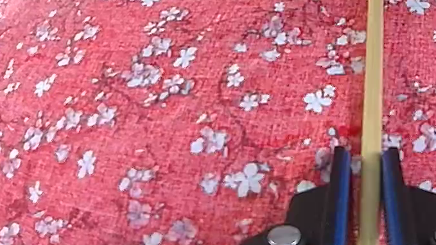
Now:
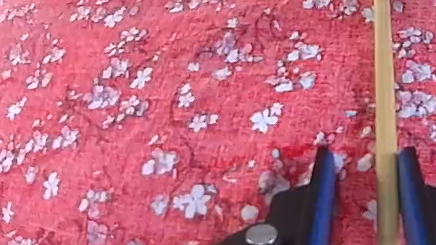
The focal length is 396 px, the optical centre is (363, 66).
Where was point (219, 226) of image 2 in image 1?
[274, 203]
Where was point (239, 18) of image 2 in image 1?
[286, 2]
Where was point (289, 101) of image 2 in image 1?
[342, 84]
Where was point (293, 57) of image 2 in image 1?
[342, 41]
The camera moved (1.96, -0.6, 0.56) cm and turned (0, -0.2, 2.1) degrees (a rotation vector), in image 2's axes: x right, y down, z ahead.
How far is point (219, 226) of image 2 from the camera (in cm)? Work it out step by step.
Same point in image 1: (274, 203)
Lens distortion: too large to triangulate
Depth by eye ≈ 11.2 cm
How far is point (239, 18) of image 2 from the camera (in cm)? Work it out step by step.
Same point in image 1: (286, 2)
Lens distortion: too large to triangulate
Depth by eye ≈ 16.8 cm
